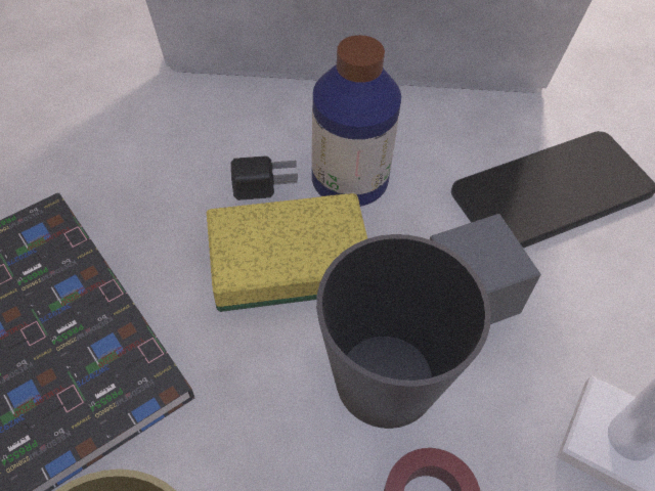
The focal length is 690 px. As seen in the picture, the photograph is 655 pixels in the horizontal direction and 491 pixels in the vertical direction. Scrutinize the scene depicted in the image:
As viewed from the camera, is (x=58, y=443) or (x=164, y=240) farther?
(x=164, y=240)

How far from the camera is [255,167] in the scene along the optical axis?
498 mm

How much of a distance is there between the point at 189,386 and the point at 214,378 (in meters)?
0.022

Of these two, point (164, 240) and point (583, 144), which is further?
point (583, 144)

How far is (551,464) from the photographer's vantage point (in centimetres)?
40.5

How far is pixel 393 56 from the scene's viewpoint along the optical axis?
555 millimetres

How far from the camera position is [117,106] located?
56.6cm

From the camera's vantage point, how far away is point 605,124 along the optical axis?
571 mm

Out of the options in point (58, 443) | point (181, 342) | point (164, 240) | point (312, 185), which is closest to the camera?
point (58, 443)

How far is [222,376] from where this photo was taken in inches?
16.99

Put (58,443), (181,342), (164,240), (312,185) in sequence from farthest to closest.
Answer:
(312,185), (164,240), (181,342), (58,443)

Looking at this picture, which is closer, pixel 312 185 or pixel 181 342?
pixel 181 342

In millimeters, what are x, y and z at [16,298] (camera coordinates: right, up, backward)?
(-200, -34, -442)

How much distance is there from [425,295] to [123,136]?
286 millimetres

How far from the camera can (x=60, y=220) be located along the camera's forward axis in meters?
0.479

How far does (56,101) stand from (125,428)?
30.2 centimetres

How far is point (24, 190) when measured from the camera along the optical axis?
51.3 cm

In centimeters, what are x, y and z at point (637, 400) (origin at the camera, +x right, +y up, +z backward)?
(16.6, -8.3, -36.8)

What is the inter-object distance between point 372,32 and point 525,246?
20.1 centimetres

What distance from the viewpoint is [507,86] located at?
583mm

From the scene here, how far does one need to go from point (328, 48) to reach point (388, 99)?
0.421 feet

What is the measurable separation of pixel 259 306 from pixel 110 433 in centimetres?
12.3

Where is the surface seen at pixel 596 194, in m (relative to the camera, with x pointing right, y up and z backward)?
(0.202, 0.038, -0.515)
